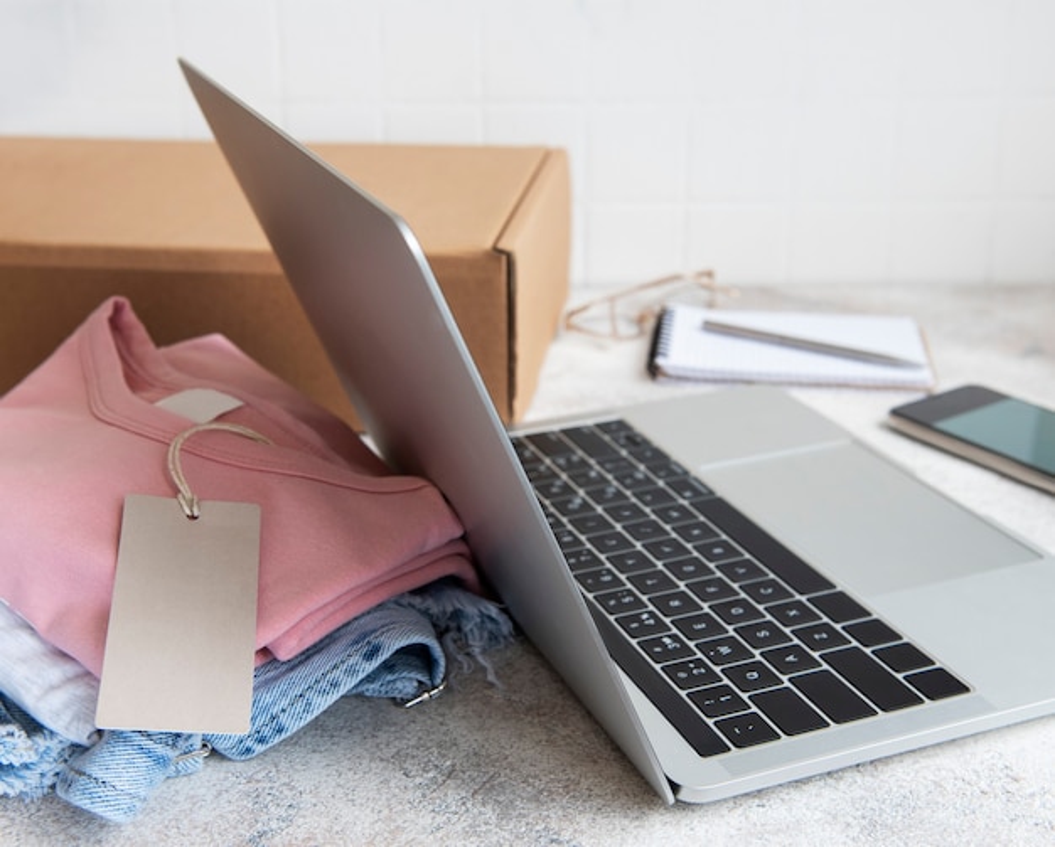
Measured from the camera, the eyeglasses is 1218 mm away.
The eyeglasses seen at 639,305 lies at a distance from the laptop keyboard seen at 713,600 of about 446 mm.
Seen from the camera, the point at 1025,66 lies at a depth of 1220 mm.
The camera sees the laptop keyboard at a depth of 794 mm.
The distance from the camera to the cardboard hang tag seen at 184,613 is 733 mm.
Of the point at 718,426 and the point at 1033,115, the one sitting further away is the point at 1033,115.
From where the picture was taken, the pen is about 1095 mm away.
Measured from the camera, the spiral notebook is 1083 mm away.
